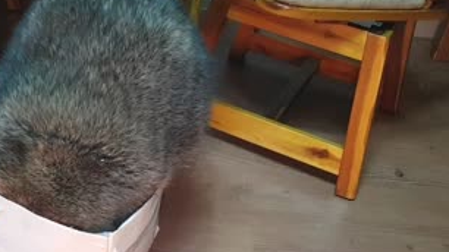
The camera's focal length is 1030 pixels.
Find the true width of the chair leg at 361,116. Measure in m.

around 0.042 m

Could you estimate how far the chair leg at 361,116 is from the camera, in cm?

around 204.7 cm

